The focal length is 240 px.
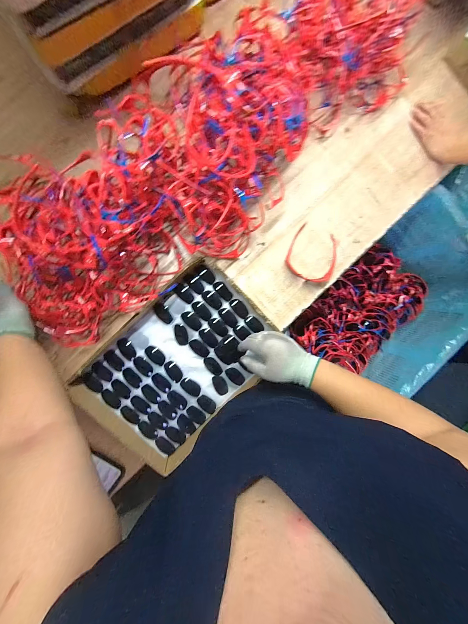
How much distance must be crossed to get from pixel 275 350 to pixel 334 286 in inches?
24.63

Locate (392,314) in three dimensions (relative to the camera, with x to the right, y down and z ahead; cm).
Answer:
(62.2, 1.0, 92.5)

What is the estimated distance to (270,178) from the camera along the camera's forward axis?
1.883 ft

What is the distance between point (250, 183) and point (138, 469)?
71.5cm

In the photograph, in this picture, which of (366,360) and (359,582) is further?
(366,360)

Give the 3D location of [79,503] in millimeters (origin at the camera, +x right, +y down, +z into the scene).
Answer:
(-157, 195, 240)

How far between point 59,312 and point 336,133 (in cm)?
79.6

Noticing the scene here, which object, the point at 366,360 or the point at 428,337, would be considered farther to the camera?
the point at 366,360

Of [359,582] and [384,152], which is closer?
[359,582]

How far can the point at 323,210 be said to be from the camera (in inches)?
24.50

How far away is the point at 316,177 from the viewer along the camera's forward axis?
0.62 metres

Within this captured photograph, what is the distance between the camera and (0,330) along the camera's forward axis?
422 mm

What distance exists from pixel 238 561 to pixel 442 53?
1.12 meters

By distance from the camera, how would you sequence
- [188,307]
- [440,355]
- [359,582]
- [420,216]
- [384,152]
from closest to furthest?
1. [359,582]
2. [188,307]
3. [384,152]
4. [440,355]
5. [420,216]

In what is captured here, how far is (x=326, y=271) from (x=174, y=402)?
543mm

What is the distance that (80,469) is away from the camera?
0.27 metres

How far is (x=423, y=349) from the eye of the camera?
79.0 centimetres

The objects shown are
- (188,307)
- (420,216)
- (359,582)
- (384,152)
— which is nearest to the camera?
(359,582)

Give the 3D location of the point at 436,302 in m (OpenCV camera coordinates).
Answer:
(0.773, -0.037, 0.899)

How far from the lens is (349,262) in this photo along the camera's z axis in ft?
2.09

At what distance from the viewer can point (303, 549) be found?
0.19 m

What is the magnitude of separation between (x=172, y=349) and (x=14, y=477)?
1.140 ft

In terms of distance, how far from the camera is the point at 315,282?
63.1 centimetres
